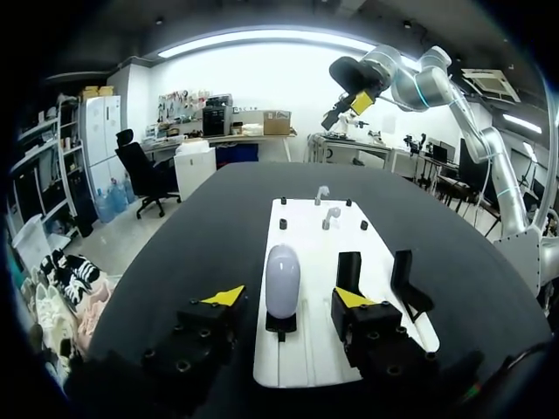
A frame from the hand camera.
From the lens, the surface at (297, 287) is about one hundred fifteen millimetres away.
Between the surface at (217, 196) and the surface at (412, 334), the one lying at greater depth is the surface at (217, 196).
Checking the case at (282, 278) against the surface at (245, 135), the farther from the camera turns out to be the surface at (245, 135).
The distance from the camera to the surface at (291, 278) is one hundred twelve millimetres.
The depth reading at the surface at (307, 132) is two thousand seven hundred sixty-one millimetres.
